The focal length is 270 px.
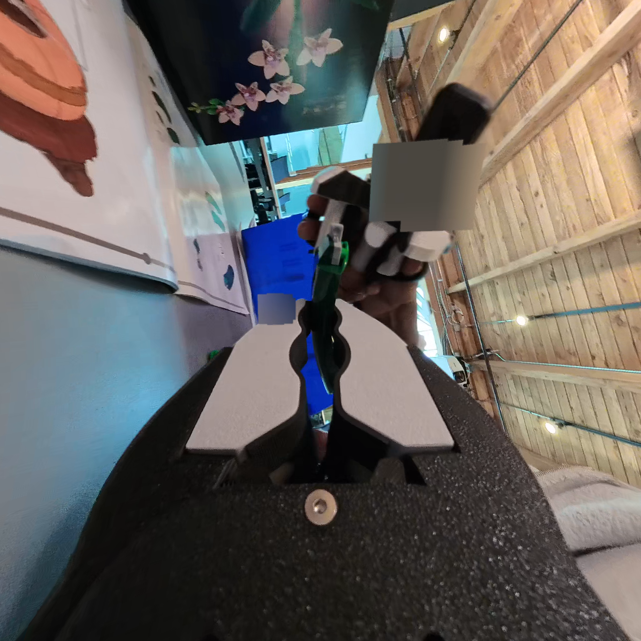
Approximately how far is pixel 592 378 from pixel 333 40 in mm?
3403

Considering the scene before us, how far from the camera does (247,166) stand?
3516 mm

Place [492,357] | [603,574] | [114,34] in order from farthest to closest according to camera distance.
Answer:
[492,357]
[603,574]
[114,34]

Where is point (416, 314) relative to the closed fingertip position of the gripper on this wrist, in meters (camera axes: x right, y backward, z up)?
(0.087, -0.100, -0.004)

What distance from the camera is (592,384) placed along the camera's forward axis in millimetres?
2493

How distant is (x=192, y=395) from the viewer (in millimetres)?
78

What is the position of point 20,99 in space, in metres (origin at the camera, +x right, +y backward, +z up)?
(-0.087, -0.078, 0.064)

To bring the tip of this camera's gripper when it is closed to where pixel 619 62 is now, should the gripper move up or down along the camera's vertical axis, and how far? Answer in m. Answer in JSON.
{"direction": "up", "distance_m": 1.932}

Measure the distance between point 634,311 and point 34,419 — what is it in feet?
11.210

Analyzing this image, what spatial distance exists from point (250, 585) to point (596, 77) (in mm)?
3636

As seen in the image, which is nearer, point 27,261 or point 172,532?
point 172,532

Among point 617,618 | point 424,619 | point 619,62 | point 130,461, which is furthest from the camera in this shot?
point 619,62

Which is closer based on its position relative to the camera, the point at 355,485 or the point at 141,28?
the point at 355,485

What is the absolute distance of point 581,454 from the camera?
9.711 feet

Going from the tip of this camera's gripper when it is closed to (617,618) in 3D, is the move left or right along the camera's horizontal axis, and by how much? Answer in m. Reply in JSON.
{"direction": "right", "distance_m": 0.187}

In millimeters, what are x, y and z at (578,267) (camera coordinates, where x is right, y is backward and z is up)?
(2486, -2592, 510)

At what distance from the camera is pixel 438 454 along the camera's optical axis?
0.203 ft

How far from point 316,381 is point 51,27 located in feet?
1.125

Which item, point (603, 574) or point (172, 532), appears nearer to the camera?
point (172, 532)

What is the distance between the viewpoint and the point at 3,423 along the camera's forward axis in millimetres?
60

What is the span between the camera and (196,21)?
19.3 centimetres

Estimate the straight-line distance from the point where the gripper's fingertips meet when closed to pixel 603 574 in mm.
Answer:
283

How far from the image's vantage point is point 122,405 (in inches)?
3.83

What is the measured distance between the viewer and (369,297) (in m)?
0.239

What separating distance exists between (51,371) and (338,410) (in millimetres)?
79

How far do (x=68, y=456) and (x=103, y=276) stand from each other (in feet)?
0.203

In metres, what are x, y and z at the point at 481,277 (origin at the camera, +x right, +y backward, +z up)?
(2.125, -3.540, 0.569)
